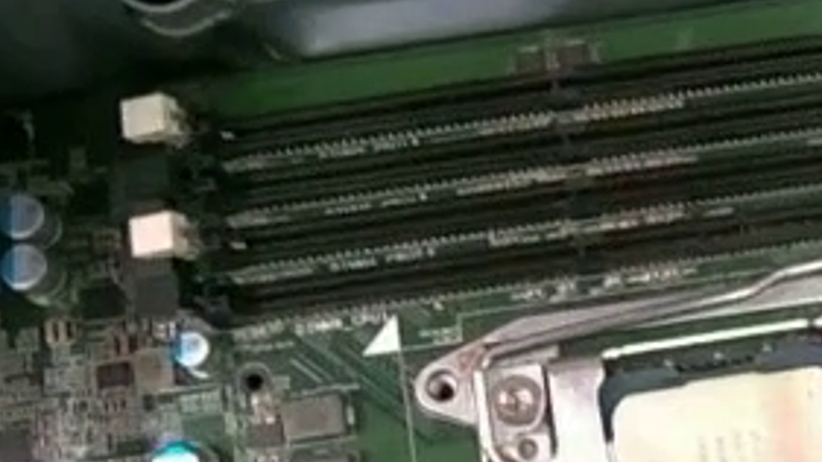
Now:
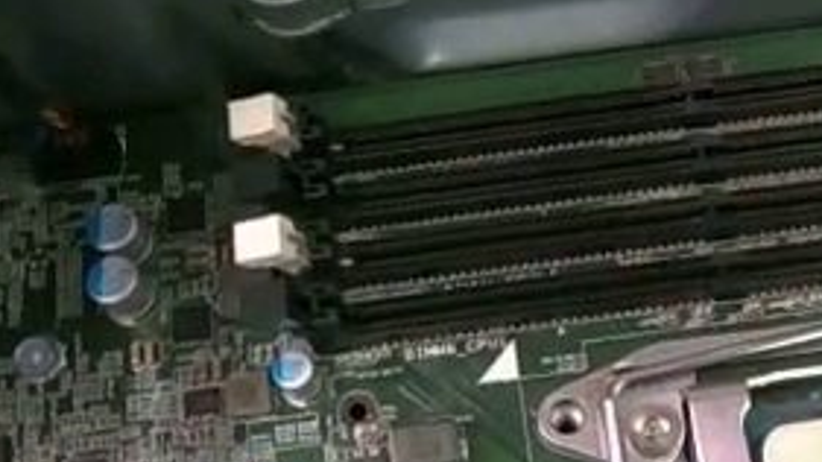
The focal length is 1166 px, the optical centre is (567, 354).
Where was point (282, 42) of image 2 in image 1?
[170, 39]
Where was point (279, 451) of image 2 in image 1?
[184, 419]
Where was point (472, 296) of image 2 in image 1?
[356, 277]
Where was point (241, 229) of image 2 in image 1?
[136, 225]
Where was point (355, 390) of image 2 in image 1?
[251, 362]
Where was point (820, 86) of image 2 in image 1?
[679, 71]
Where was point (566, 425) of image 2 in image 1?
[443, 392]
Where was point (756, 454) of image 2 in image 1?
[607, 421]
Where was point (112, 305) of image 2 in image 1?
[25, 290]
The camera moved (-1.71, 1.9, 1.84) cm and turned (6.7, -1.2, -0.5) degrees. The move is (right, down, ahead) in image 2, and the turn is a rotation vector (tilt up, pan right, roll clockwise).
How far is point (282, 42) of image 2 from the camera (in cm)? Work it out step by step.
In image 1: (170, 39)
Lens distortion: small
Corrected for the turn = (170, 39) rotated by (-6.7, 1.2, 0.5) degrees = (208, 180)
Disparity in y = 180 - 42 = 138 px
Pixels from centre = 180 - 354 = -174 px
Depth = (focal length * move down - pixels from centre * move ahead) / disparity = (1166 * 1.9 - (-174) * 1.84) / 138 = (2215.4 - (-320.16)) / 138 = 2535.56 / 138 = 18.4 cm
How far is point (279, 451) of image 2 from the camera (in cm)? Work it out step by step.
In image 1: (184, 419)
Lens distortion: small
Corrected for the turn = (184, 419) rotated by (-6.7, 1.2, 0.5) degrees = (205, 553)
Disparity in y = 553 - 451 = 102 px
Pixels from centre = 553 - 354 = 199 px
Depth = (focal length * move down - pixels from centre * move ahead) / disparity = (1166 * 1.9 - 199 * 1.84) / 102 = (2215.4 - 366.16) / 102 = 1849.24 / 102 = 18.1 cm
